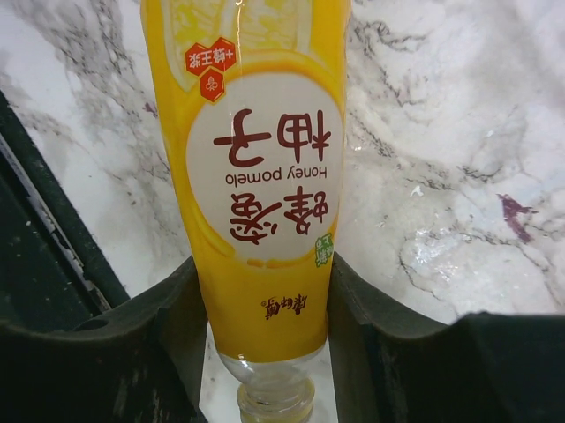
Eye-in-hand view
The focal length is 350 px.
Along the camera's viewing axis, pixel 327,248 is 11 centimeters out.
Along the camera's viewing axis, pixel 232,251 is 10 centimeters out.
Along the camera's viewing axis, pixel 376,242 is 19 centimeters out.
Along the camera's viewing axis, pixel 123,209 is 20 centimeters out.
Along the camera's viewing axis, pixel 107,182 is 20 centimeters out.
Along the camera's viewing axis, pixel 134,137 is 20 centimeters out.
